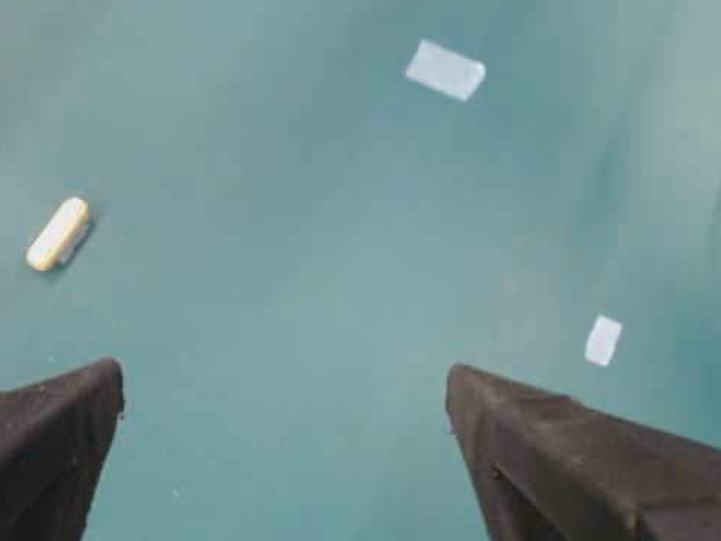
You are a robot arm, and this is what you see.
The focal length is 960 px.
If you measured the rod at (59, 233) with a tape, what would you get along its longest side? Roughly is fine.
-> 3 cm
